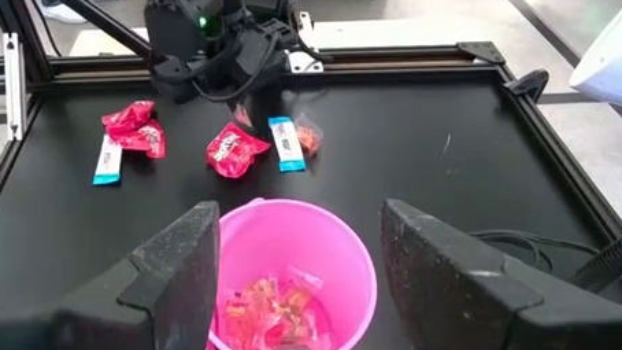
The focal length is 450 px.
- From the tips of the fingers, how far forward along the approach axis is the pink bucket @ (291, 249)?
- About 26.3 cm.
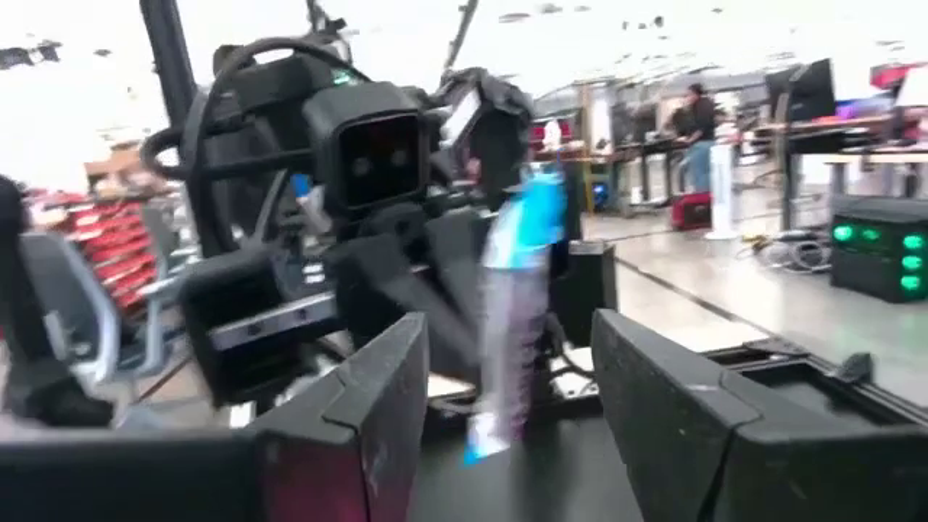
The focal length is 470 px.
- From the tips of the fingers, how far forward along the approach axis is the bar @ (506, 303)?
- About 0.5 cm.
